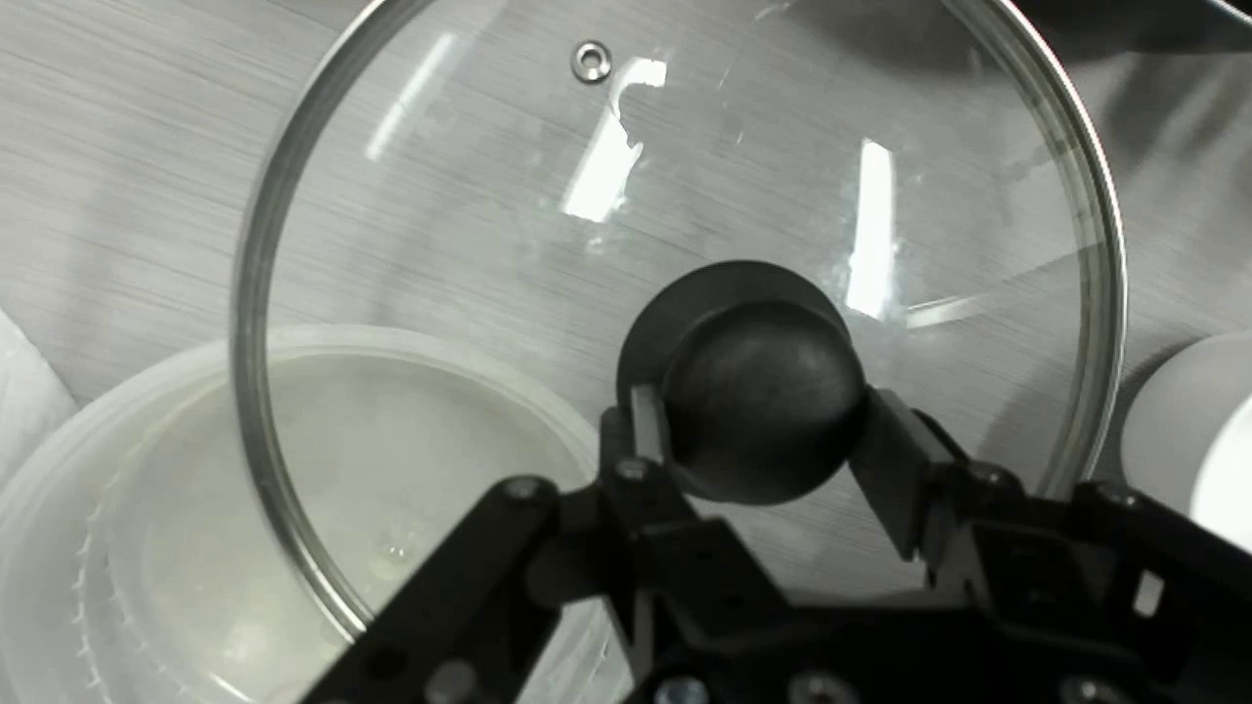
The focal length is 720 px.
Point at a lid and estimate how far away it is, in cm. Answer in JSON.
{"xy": [541, 153], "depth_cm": 29.6}
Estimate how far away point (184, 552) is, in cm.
31.9
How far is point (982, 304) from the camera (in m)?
0.344
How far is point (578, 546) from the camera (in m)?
0.115
